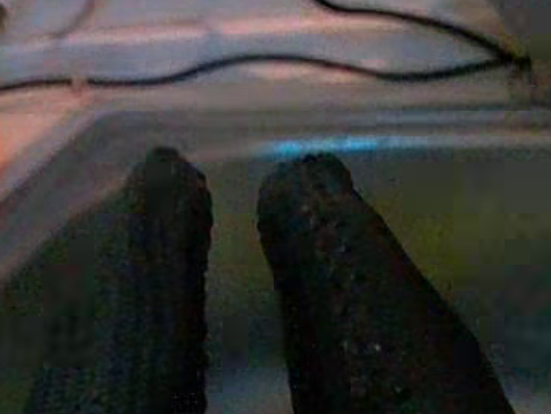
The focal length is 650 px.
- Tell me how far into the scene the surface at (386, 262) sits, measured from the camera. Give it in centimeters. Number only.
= 7.5
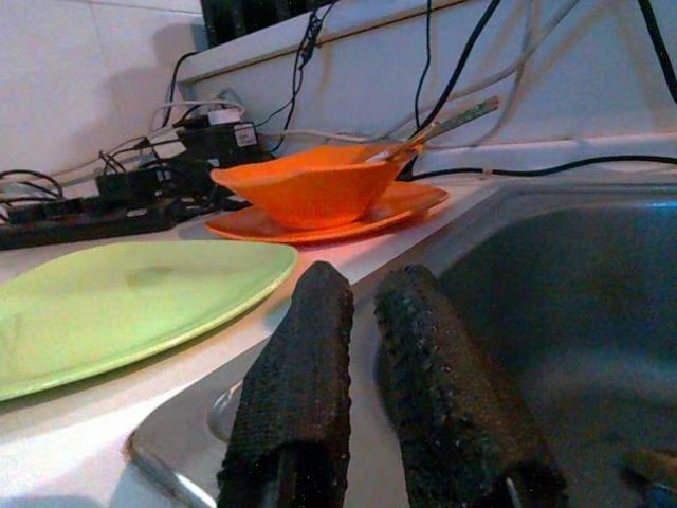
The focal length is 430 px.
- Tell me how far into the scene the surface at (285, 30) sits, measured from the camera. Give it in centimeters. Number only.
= 62.8
